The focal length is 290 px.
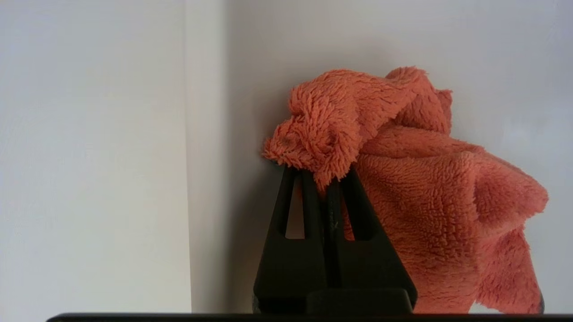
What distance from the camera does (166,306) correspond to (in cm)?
16.0

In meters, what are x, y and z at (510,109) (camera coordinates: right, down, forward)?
(0.111, -0.027, 0.143)

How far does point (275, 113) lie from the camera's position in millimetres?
143

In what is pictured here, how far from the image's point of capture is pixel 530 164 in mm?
143

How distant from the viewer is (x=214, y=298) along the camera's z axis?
0.156 metres

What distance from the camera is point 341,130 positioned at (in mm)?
107

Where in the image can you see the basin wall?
(111, 157)

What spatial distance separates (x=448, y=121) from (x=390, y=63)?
0.040m

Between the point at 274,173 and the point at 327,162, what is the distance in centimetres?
4.4

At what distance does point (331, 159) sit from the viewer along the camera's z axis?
4.25 inches

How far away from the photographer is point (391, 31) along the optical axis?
0.454 feet

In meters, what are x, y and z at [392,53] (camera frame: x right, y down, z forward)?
(0.052, -0.054, 0.141)

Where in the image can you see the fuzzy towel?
[425, 201]

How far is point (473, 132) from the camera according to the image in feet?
0.474

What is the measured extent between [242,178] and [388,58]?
9.2 cm
